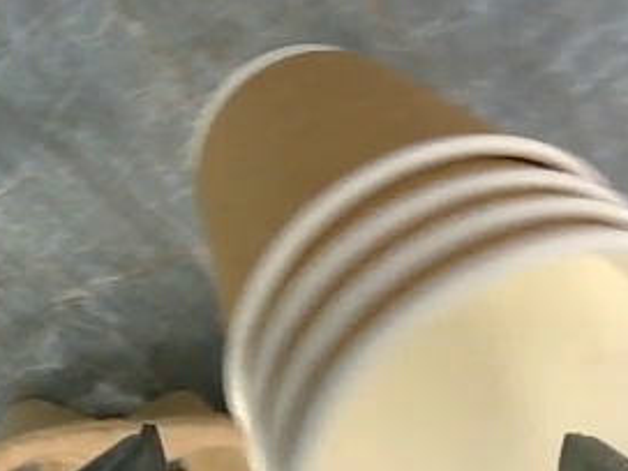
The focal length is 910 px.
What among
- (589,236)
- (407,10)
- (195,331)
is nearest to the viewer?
(589,236)

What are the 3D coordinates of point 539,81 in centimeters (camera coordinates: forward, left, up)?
(27.3, -6.8, 4.6)

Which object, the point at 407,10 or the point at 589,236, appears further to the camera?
the point at 407,10

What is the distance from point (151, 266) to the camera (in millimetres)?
260

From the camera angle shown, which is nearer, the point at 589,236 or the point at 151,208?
the point at 589,236

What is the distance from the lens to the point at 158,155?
0.244 metres

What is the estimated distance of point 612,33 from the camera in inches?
10.74

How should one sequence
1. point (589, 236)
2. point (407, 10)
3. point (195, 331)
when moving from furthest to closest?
point (195, 331) → point (407, 10) → point (589, 236)

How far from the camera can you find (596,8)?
267mm

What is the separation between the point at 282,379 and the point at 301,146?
0.059 m

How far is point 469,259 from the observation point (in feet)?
0.435

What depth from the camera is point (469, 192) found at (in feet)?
0.486

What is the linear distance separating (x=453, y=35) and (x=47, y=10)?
107 millimetres

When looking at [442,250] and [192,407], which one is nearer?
[442,250]

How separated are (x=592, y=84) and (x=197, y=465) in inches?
6.67

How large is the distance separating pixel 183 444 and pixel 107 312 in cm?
4.8

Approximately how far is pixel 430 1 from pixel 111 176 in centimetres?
9.7

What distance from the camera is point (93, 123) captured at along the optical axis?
234 millimetres

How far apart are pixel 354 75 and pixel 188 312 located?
0.094 meters

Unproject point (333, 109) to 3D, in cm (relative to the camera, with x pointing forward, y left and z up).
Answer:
(19.5, -0.4, 2.6)

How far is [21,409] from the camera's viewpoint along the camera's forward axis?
0.875 ft

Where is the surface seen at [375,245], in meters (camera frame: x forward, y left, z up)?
(0.145, -0.010, -0.002)

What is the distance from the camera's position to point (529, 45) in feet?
0.870
